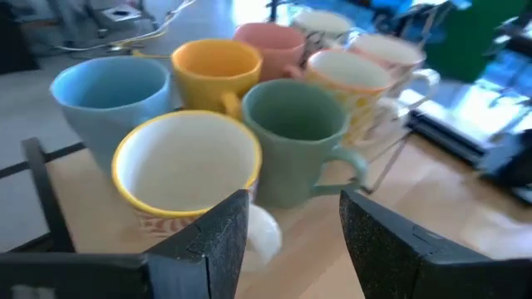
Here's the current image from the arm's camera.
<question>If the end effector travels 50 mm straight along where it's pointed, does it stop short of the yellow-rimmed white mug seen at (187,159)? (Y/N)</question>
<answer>Y</answer>
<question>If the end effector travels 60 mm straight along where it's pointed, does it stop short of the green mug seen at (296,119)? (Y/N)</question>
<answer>Y</answer>
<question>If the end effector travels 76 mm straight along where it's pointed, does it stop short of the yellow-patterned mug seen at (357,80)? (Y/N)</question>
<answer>Y</answer>
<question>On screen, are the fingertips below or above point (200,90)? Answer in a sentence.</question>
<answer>The fingertips appear below point (200,90) in the picture.</answer>
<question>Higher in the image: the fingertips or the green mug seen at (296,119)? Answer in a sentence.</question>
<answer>The green mug seen at (296,119) is higher in the image.</answer>
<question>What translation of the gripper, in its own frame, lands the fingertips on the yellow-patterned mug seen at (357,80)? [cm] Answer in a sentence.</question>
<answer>Measured from the fingertips in the gripper's frame, the yellow-patterned mug seen at (357,80) lies 7.8 cm right, 3.2 cm up and 17.9 cm forward.</answer>
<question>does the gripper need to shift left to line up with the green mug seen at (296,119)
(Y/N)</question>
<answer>N</answer>
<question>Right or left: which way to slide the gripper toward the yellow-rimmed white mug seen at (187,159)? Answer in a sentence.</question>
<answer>The yellow-rimmed white mug seen at (187,159) lies to the gripper's left.</answer>
